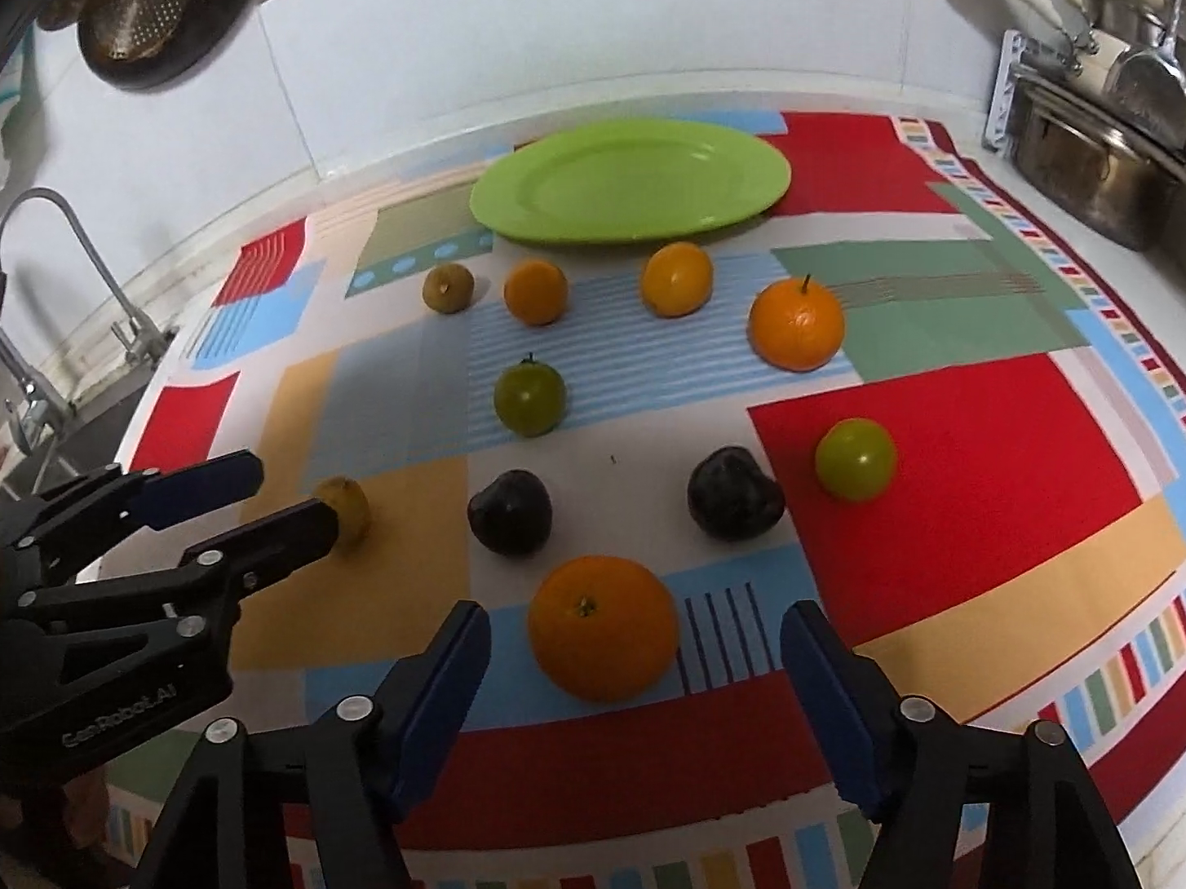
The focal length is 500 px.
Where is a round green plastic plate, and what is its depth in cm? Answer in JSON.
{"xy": [617, 179], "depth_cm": 31.5}
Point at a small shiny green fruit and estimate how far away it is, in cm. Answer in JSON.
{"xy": [856, 456], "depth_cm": 15.3}
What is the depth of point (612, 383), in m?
0.209
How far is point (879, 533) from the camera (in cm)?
16.0
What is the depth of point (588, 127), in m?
0.353
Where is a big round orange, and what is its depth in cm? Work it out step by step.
Position in the image: (603, 621)
Edge pixels: (528, 628), (677, 628)
Apparent span = 677 - 528 = 149 px
Real span ≈ 3.9 cm
Depth = focal length × real span / apparent span = 500 × 3.9 / 149 = 13.1 cm
